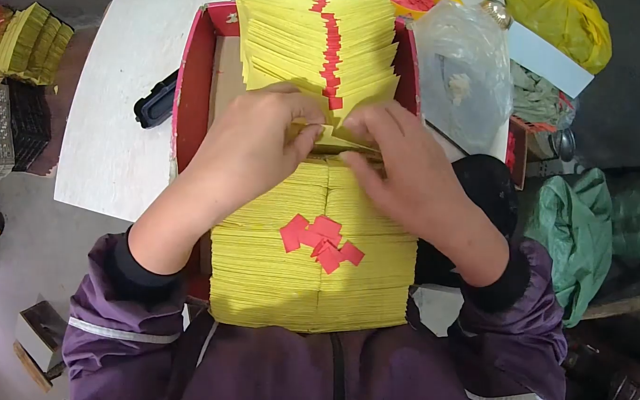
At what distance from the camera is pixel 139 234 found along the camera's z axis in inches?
7.67

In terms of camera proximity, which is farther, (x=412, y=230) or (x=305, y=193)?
(x=305, y=193)

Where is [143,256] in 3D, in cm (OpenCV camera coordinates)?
(-13.5, 4.2, 19.0)

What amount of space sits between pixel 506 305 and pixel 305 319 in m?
0.221

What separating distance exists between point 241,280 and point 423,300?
1210mm

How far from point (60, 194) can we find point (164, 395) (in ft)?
1.383

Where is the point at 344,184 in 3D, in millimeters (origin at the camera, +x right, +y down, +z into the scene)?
(25, -16, 290)

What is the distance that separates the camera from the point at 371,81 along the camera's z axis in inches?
11.91

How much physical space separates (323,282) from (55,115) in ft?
5.560

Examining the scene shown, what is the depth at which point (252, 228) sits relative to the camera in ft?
0.904

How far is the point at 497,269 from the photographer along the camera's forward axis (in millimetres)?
236

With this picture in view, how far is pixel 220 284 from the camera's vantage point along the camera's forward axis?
272mm

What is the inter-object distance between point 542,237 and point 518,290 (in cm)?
58.0

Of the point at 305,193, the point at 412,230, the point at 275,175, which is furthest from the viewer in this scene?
the point at 305,193

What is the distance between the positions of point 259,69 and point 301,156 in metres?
0.133

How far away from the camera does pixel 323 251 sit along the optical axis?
0.281 m

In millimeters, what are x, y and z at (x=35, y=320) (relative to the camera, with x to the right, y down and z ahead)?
(-1471, 596, 836)

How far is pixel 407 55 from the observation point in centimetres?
33.5

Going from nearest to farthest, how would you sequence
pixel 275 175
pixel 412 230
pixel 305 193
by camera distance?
pixel 275 175 < pixel 412 230 < pixel 305 193

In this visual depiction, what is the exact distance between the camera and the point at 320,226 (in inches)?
11.19

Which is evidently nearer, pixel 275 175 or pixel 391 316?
pixel 275 175

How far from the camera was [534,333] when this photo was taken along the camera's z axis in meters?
0.224

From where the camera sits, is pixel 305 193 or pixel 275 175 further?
pixel 305 193
